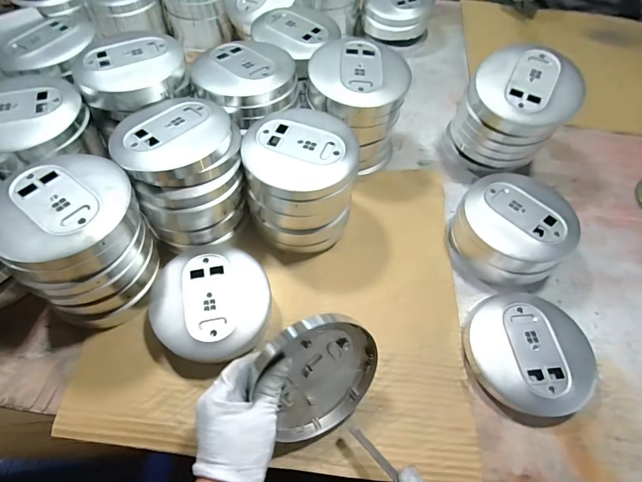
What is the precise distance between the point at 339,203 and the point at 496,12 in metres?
0.721

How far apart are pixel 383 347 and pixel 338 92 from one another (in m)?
0.324

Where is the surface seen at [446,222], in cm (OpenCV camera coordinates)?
(18.1, -2.8, 56.8)

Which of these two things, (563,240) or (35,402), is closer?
(35,402)

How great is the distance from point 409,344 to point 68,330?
0.414 m

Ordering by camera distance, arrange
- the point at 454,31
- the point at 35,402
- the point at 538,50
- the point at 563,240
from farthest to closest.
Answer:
the point at 454,31, the point at 538,50, the point at 563,240, the point at 35,402

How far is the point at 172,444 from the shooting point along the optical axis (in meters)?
0.386

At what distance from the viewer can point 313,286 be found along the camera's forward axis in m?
0.492

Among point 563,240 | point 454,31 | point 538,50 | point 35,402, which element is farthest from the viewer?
point 454,31

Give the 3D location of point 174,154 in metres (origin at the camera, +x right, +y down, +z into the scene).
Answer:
(-0.160, -0.094, 0.399)

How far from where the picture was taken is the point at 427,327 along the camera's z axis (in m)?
0.482

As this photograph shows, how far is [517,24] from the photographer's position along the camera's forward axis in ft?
2.846

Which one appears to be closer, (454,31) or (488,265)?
(488,265)

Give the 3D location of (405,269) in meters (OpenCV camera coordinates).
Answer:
(0.112, 0.038, 0.521)

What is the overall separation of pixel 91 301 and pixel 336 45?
0.447m

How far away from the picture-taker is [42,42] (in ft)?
1.574

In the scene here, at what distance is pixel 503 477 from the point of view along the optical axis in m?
0.405

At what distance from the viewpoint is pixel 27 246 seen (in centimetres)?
31.5

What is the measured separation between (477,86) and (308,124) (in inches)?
9.86

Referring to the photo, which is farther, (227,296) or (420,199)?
(420,199)

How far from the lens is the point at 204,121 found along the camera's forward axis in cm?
41.7

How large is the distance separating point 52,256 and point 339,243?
33.7cm

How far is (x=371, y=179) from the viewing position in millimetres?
601
